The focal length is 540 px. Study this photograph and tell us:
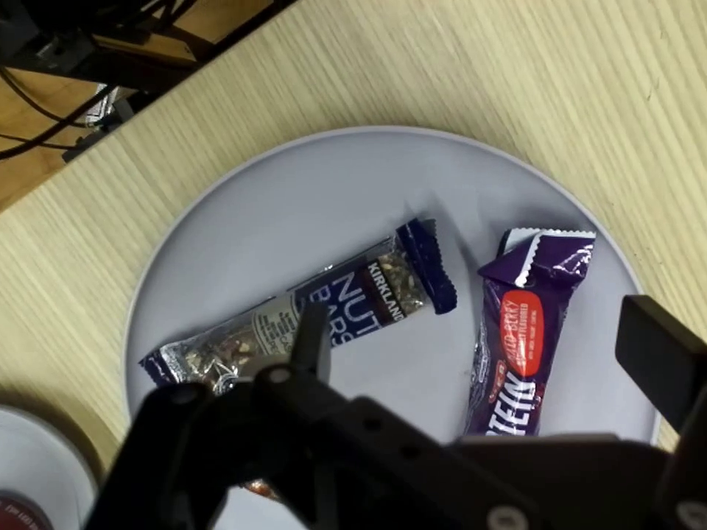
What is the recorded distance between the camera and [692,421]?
8.8 centimetres

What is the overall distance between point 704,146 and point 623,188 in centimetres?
3.9

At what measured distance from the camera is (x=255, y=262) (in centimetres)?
27.0

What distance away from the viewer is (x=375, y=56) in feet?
0.807

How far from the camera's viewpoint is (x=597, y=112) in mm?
241

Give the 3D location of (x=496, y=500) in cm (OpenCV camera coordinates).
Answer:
(1.9, 3.1, 7.1)

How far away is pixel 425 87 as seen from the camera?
9.72 inches

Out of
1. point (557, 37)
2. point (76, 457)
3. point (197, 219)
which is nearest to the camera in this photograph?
point (557, 37)

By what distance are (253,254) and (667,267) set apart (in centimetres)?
20.1

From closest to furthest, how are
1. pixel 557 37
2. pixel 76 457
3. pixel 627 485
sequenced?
pixel 627 485
pixel 557 37
pixel 76 457

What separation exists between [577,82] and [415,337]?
0.142 m

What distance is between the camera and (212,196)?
257 mm

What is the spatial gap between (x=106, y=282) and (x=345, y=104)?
0.155 metres

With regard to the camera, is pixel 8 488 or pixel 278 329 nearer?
pixel 278 329

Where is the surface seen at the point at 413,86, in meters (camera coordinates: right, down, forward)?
(0.028, -0.083, 0.247)

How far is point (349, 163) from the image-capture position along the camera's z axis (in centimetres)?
25.0

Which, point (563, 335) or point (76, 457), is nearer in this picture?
point (563, 335)

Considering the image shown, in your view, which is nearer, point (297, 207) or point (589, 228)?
point (589, 228)

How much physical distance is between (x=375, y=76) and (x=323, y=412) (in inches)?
7.47

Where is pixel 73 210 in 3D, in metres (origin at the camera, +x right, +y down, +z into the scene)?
(-0.142, -0.028, 0.279)

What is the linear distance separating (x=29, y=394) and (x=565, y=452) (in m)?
0.307

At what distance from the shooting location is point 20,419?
288 millimetres

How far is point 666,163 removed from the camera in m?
0.242
